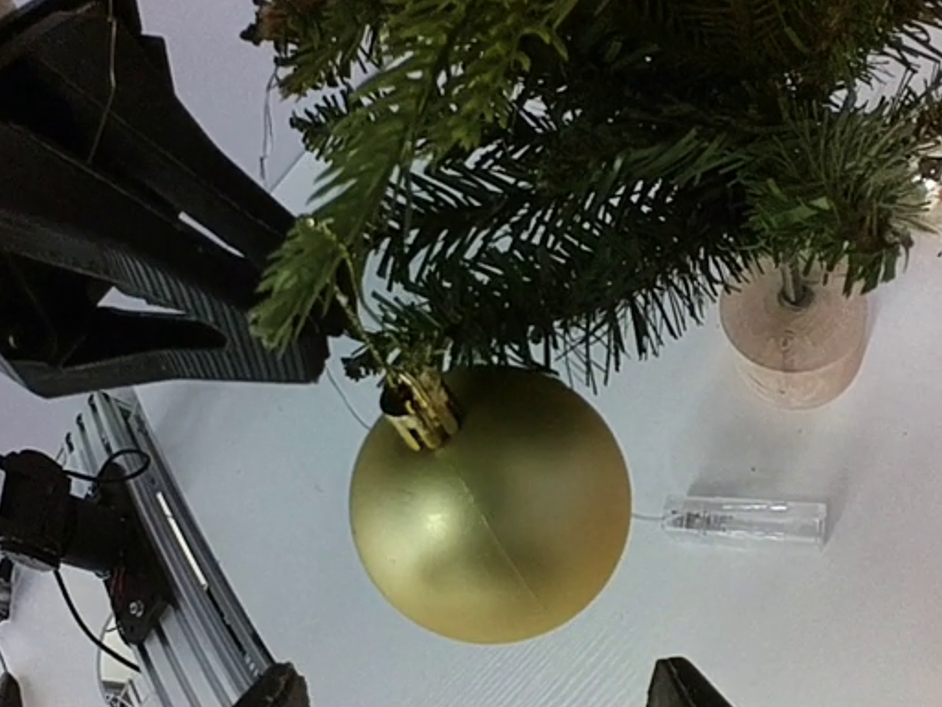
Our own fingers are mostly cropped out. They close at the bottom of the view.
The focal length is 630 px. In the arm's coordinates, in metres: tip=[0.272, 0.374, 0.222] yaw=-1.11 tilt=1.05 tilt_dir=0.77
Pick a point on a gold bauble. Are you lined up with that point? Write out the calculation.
Gold bauble: at (493, 504)
Going straight down, the gripper lands at: (700, 682)
Offset right in the image ≈ 0.003 m
Offset up in the image ≈ 0.033 m
Image right, in the arm's axes = (cos(yaw), sin(yaw)) = (cos(-1.11), sin(-1.11)) = (0.445, -0.896)
Image up, in the arm's axes = (-sin(yaw), cos(yaw)) = (0.896, 0.445)
Move = offset right × image right + offset up × image up = 0.003 × (0.445, -0.896) + 0.033 × (0.896, 0.445) = (0.031, 0.012) m
Goal = tip + move = (0.272, 0.374) + (0.031, 0.012) = (0.303, 0.386) m
Length of the move = √(0.031² + 0.012²) = 0.033 m
Lined up (within 0.02 m)? 0.033 ≥ 0.02, so no
